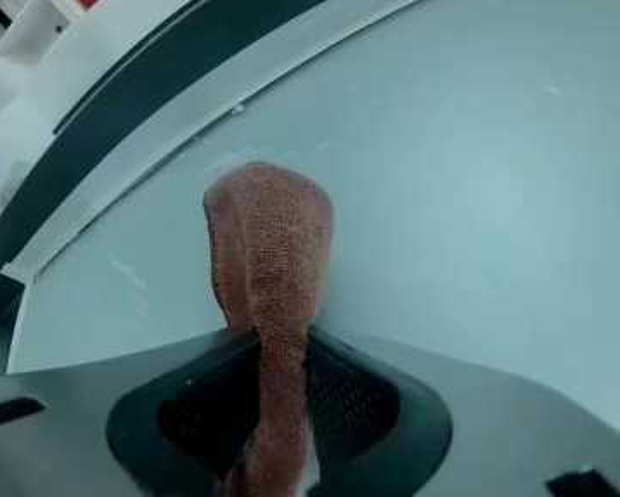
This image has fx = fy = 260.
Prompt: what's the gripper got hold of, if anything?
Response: a reddish-brown cloth

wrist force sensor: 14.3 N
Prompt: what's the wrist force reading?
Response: 14.3 N

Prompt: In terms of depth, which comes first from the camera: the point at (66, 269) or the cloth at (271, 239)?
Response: cloth at (271, 239)

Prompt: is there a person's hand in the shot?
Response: No, there's no hand in view.

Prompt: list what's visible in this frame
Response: A reddish-brown cloth, the dark gripper fingers, a pale smooth surface with a light rim and dark band, and some white items in the top left corner.

